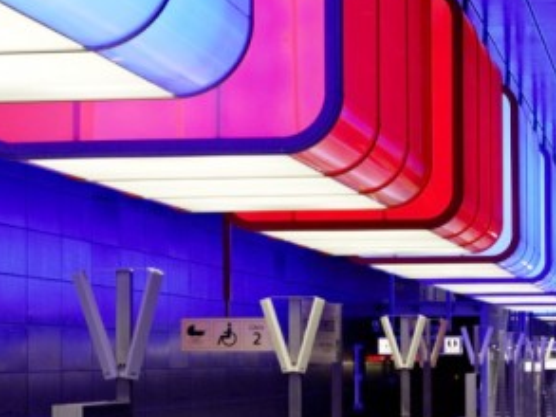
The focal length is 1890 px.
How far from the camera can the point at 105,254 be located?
2951 cm

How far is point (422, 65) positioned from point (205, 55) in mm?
7015

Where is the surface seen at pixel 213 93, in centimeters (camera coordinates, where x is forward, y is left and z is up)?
(1185, 40, 72)

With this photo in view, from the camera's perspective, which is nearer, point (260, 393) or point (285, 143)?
point (285, 143)

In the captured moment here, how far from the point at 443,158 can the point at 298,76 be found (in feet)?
21.5

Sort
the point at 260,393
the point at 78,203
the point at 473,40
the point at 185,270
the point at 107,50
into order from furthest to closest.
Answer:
1. the point at 260,393
2. the point at 185,270
3. the point at 78,203
4. the point at 473,40
5. the point at 107,50

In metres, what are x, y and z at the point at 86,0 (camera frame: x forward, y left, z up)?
(7.10, 0.72, 0.78)

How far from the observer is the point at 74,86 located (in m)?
9.06

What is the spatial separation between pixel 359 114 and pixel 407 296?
49888 millimetres

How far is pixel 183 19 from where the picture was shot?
8.39 metres

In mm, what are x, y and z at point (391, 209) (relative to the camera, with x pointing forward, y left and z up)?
(17967, -1081, -9)

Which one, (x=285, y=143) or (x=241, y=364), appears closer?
(x=285, y=143)

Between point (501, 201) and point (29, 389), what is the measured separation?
23.9 ft

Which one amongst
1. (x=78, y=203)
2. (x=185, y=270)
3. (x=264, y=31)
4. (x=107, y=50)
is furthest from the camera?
(x=185, y=270)

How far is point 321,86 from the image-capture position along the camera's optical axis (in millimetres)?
11638

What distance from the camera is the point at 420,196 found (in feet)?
54.6

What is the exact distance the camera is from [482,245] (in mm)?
22135

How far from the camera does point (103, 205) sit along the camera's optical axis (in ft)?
96.7

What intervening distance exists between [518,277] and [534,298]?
9595 mm

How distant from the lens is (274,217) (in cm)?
1771

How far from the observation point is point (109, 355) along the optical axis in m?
10.6

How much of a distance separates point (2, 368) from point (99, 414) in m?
16.3

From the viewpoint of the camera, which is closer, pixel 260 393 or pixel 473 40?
pixel 473 40
